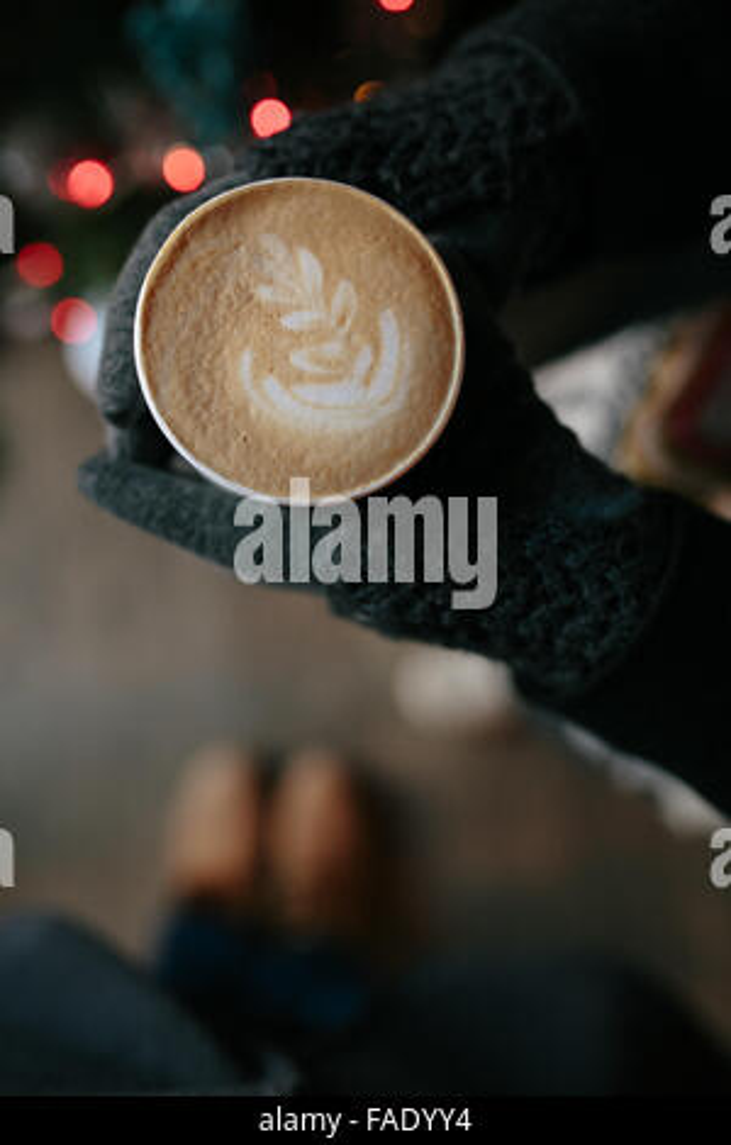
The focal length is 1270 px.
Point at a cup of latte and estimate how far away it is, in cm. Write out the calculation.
Location: (298, 339)
Edge pixels: (152, 264), (449, 415)
Span in the image = √((449 − 152)² + (415 − 264)²) = 333 px
Actual span ≈ 9.1 cm
Distance from the camera = focal length × actual span / span in the image = 1270 × 9.1 / 333 = 34.7 cm
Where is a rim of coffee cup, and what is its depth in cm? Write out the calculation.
Location: (452, 383)
Edge pixels: (135, 313), (461, 381)
Span in the image = √((461 − 135)² + (381 − 313)²) = 333 px
Actual span ≈ 8.9 cm
Distance from the camera = focal length × actual span / span in the image = 1270 × 8.9 / 333 = 33.9 cm
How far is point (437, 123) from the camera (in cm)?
36.5
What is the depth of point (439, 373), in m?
0.343
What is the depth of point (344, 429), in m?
0.346
